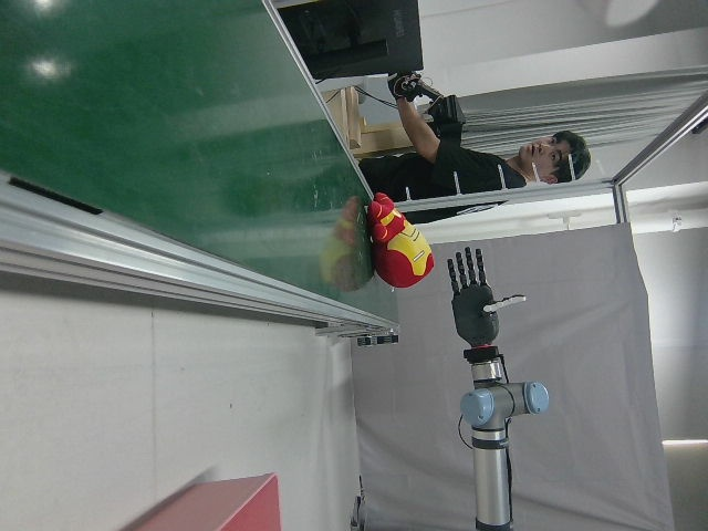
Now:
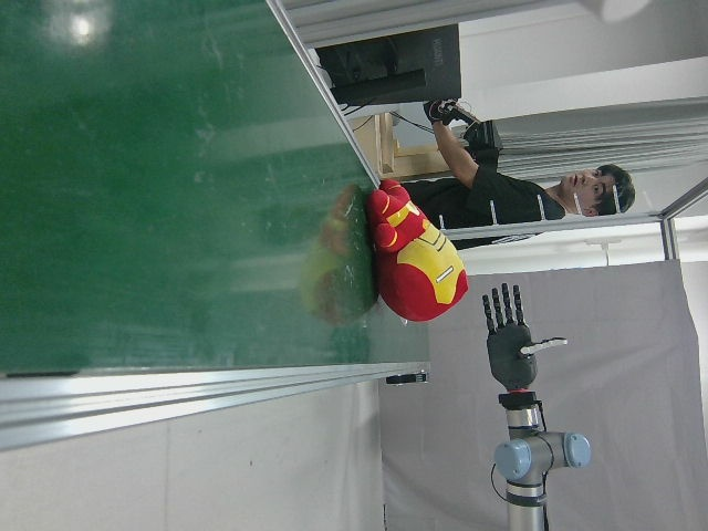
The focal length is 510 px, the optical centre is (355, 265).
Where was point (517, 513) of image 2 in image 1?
[482, 457]
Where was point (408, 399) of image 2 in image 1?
[380, 364]
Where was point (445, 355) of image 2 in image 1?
[413, 320]
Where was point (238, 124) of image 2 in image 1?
[216, 51]
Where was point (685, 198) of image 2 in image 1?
[633, 162]
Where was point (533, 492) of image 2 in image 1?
[496, 436]
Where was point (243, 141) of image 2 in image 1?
[221, 66]
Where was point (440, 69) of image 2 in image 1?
[402, 39]
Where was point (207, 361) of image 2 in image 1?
[199, 239]
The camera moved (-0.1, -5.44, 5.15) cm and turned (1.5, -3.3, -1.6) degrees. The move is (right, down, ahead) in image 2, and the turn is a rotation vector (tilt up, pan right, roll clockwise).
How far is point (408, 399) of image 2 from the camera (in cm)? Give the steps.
Match in image 1: (380, 364)
Lens distortion: small
Without the rotation = (380, 364) rotated by (-1.5, 3.3, 1.6) degrees = (407, 379)
Parallax in y = 379 - 399 = -20 px
Pixels from centre = 379 - 265 = 114 px
Depth = (focal length * move down - pixels from centre * move ahead) / parallax = (510 * (-5.44) - 114 * 5.15) / (-20) = (-2774.4 - 587.1) / (-20) = -3361.5 / (-20) = 168.1 cm
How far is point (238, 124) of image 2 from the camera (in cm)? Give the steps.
Match in image 1: (216, 51)
Lens distortion: small
Without the rotation = (216, 51) rotated by (-1.5, 3.3, 1.6) degrees = (254, 66)
Parallax in y = 66 - 124 = -58 px
Pixels from centre = 66 - 265 = -199 px
Depth = (focal length * move down - pixels from centre * move ahead) / parallax = (510 * (-5.44) - (-199) * 5.15) / (-58) = (-2774.4 - (-1024.85)) / (-58) = -1749.55 / (-58) = 30.2 cm
